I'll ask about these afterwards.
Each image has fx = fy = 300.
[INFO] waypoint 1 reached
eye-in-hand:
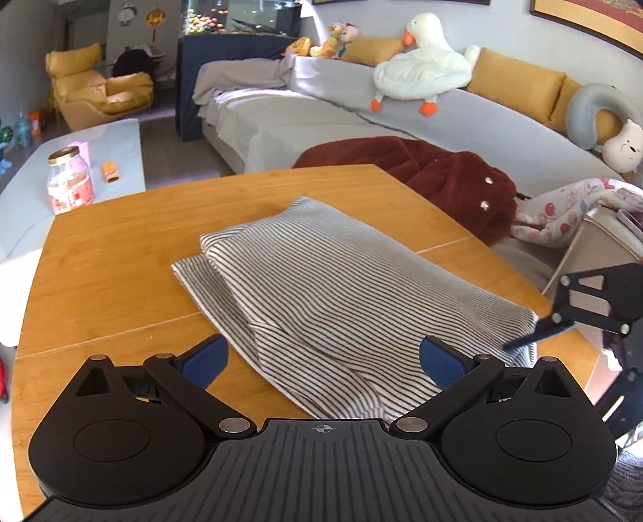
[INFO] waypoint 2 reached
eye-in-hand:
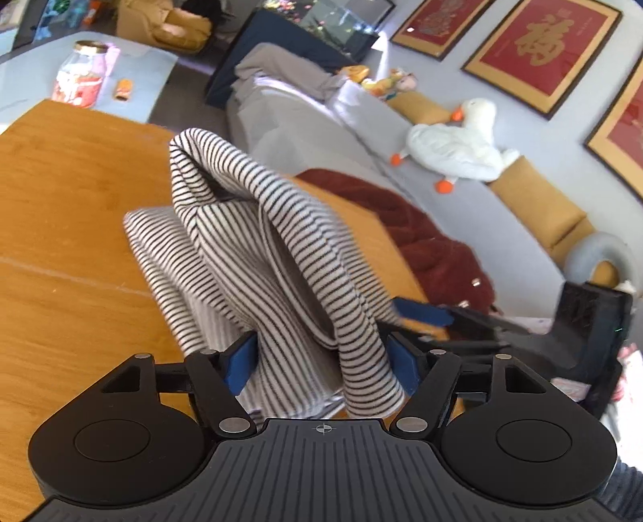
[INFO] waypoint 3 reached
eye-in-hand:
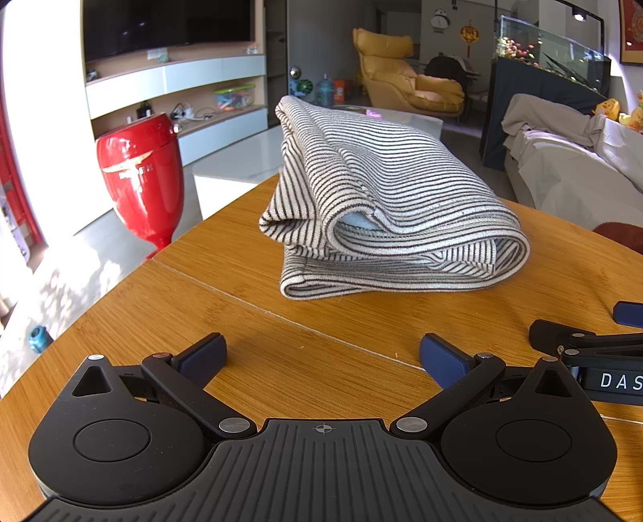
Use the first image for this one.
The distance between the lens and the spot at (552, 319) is 17.5 centimetres.
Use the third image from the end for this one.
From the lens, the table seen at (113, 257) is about 27.2 centimetres away.
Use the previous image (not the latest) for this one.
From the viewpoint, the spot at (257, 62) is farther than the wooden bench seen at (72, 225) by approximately 150.2 centimetres.
